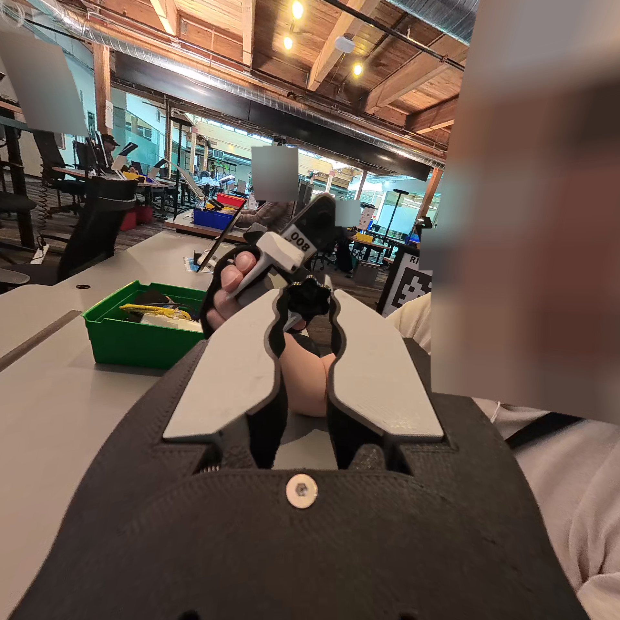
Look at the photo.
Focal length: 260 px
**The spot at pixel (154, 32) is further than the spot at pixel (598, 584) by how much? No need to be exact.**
4.2 metres

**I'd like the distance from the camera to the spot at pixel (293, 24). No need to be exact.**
3.9 metres

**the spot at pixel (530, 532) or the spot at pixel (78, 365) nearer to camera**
the spot at pixel (530, 532)

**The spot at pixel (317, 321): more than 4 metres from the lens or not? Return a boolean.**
false

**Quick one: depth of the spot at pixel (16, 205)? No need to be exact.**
2.0 metres

